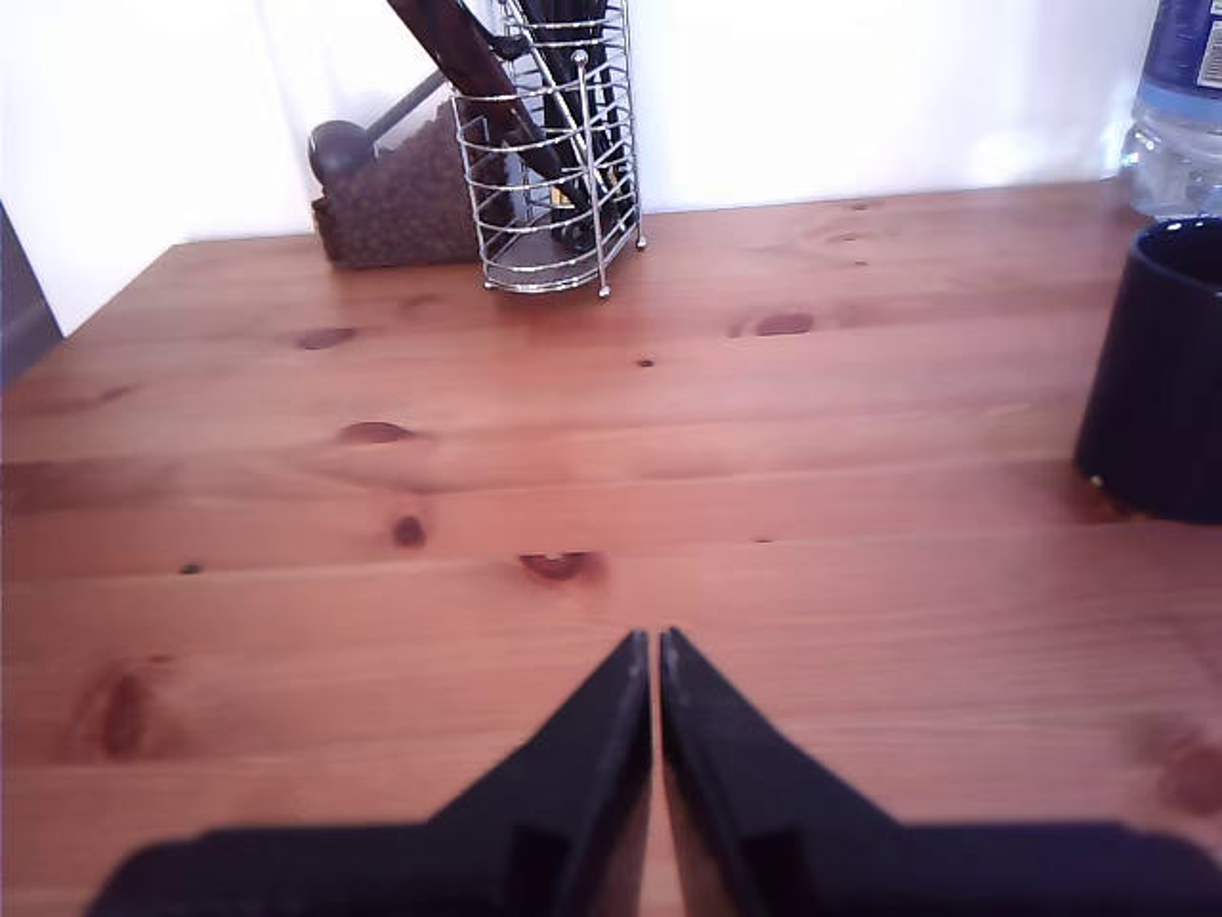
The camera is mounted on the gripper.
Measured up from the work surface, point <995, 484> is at 0.0 cm.
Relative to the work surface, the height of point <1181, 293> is 9.4 cm.
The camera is 24.0 cm above the work surface.
